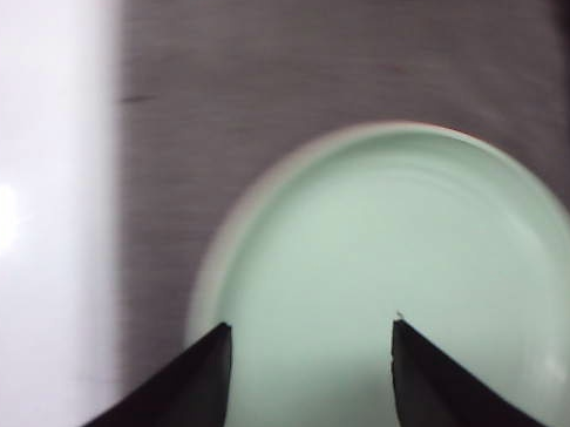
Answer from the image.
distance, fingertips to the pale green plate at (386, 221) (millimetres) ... 158
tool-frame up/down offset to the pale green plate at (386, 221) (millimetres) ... 31 down
